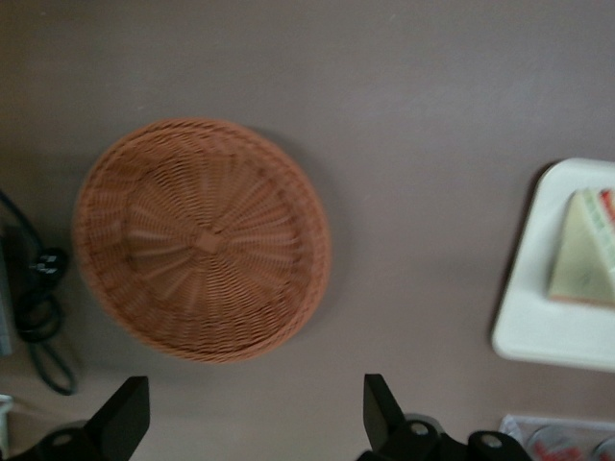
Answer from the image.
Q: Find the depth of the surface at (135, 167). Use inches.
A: Its depth is about 16.3 in.
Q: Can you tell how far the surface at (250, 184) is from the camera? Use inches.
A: The depth is 16.9 in.
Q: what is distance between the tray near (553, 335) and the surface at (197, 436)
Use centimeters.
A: approx 49.9 cm
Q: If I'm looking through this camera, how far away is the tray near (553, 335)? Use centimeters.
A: I'd say 46.8 cm.
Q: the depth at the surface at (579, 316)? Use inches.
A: It's roughly 18.1 in from the lens.
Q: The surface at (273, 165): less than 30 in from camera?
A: yes
